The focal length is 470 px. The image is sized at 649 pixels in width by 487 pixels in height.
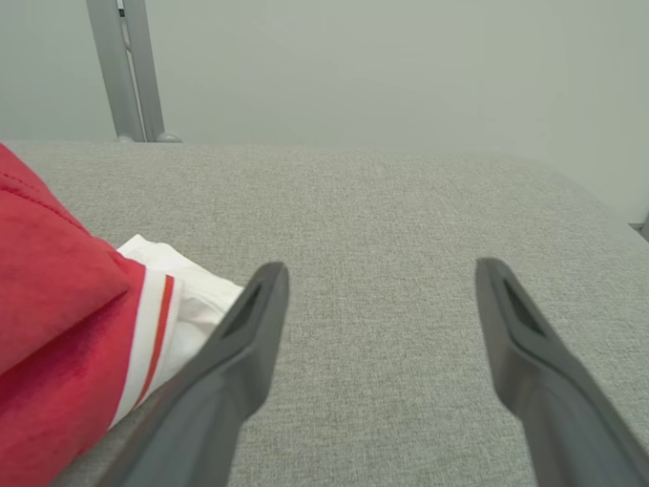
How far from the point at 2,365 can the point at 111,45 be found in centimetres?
66.6

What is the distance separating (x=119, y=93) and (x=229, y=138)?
174 mm

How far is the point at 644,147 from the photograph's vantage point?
839 mm

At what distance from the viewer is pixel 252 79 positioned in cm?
74.1

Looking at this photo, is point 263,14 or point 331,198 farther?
point 263,14

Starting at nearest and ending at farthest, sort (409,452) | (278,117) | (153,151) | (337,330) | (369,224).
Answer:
(409,452) < (337,330) < (369,224) < (153,151) < (278,117)

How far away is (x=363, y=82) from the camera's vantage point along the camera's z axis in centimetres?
74.8

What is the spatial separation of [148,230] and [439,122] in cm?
60.1

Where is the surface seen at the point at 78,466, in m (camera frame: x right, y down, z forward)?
(-0.096, 0.088, 0.192)

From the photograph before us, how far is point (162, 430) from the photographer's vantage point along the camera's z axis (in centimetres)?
6.9

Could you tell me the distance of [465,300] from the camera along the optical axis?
0.912 ft

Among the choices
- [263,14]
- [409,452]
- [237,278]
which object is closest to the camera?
[409,452]

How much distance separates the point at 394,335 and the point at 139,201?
0.688 ft

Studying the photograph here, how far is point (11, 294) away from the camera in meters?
0.159

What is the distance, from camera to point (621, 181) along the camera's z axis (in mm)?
881

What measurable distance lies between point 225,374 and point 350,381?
0.158m

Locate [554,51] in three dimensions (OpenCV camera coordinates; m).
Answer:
(0.376, -0.314, 0.730)

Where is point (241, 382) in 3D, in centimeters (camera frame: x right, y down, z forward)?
(-1.4, 2.4, 8.3)

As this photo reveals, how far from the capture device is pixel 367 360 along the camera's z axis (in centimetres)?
23.8

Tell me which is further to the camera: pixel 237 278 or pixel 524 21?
pixel 524 21

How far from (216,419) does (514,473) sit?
170 millimetres

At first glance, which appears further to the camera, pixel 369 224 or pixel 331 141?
pixel 331 141

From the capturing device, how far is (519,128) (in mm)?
805
